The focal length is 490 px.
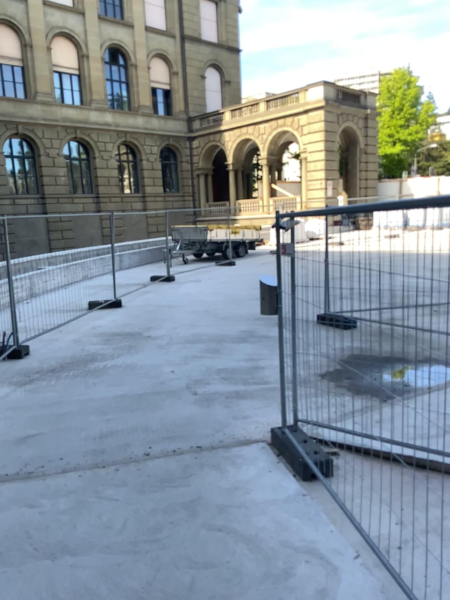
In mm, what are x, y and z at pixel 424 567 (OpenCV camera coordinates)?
(1084, 1482, 2670)

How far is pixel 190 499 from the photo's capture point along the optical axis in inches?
128

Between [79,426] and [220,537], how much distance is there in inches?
95.4

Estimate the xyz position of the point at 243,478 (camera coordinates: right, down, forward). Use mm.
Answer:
(142, 1325, 3539)

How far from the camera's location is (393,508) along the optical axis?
3.24 meters

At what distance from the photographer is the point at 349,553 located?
254cm

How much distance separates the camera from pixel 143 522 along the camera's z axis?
2988mm

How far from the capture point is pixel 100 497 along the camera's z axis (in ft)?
11.0

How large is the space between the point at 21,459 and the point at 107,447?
0.70 meters

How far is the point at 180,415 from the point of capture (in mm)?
4996

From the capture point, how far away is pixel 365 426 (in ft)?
14.4

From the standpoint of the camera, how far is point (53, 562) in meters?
2.63

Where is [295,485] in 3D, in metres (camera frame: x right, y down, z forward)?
(0.49, 1.33, 3.41)

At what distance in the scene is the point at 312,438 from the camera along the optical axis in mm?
4285
